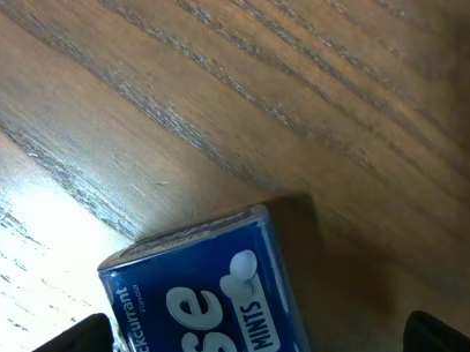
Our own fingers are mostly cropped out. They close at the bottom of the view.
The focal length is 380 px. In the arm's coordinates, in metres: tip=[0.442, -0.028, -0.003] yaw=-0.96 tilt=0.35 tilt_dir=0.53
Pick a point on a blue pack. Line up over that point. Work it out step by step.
Blue pack: at (195, 283)
Spot straight below the gripper: (252, 343)
Error right in the image ≈ -0.013 m
Error up in the image ≈ 0.020 m
Image right, in the arm's axes = (cos(yaw), sin(yaw)) = (cos(-0.96), sin(-0.96)) = (0.574, -0.819)
Image up, in the arm's axes = (-sin(yaw), cos(yaw)) = (0.819, 0.574)
Move = error right * image right + error up * image up = -0.013 * (0.574, -0.819) + 0.020 * (0.819, 0.574) = (0.009, 0.022) m
New position = tip + move = (0.442, -0.028) + (0.009, 0.022) = (0.451, -0.006) m
Length of the move = sqrt(0.009^2 + 0.022^2) = 0.024 m
Lined up to begin with (within 0.02 m)? 0.024 >= 0.02, so no
